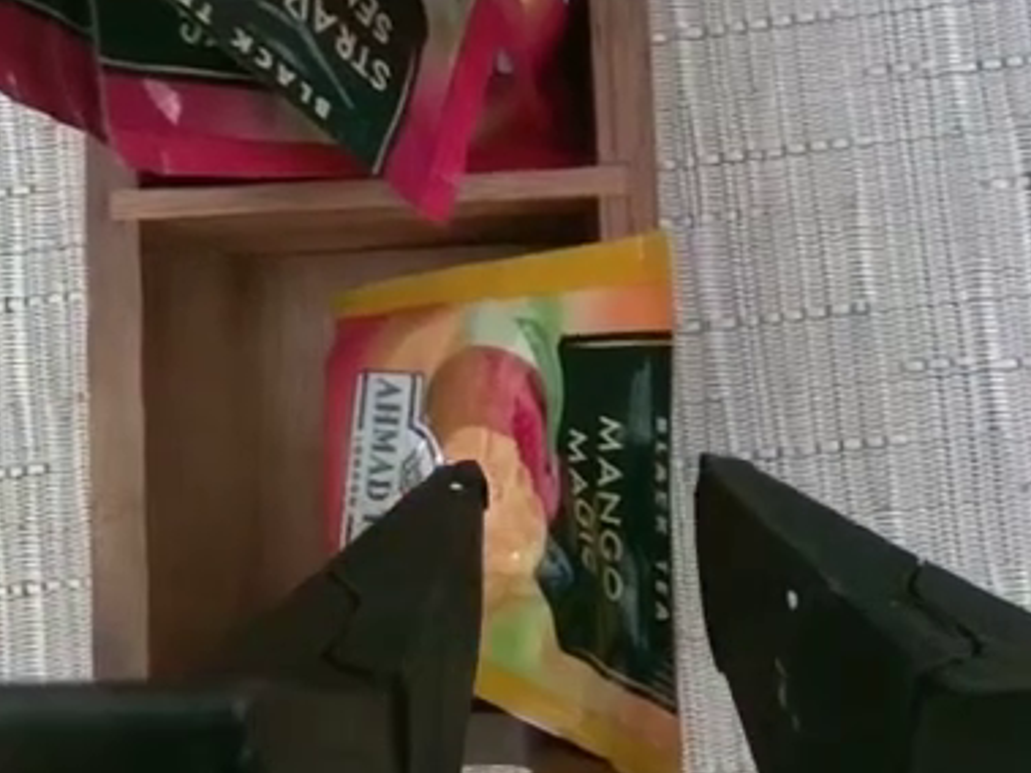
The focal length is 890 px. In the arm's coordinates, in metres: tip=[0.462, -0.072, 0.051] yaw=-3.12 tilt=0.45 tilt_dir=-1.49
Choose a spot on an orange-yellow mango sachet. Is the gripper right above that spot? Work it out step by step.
Orange-yellow mango sachet: at (534, 469)
Where the gripper would land: (581, 480)
Offset right in the image ≈ -0.006 m
Offset up in the image ≈ 0.001 m
Image right, in the arm's axes = (cos(yaw), sin(yaw)) = (cos(-3.12), sin(-3.12)) = (-1.000, -0.022)
Image up, in the arm's axes = (-sin(yaw), cos(yaw)) = (0.022, -1.000)
Move = offset right * image right + offset up * image up = -0.006 * (-1.000, -0.022) + 0.001 * (0.022, -1.000) = (0.006, -0.001) m
Target = tip + move = (0.462, -0.072) + (0.006, -0.001) = (0.468, -0.073) m
Distance to move = sqrt(0.006^2 + (-0.001)^2) = 0.006 m
Lined up (within 0.02 m)? 0.006 < 0.02, so yes
